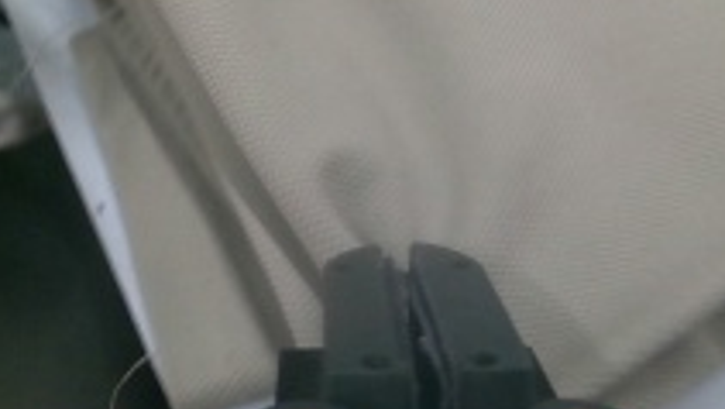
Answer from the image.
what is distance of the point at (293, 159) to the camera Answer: 12.1 centimetres
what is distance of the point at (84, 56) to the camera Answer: 19.4 centimetres
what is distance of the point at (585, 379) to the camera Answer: 10.9 centimetres
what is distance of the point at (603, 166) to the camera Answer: 13.5 centimetres
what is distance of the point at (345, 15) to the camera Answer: 16.6 centimetres
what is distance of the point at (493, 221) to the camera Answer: 12.7 centimetres
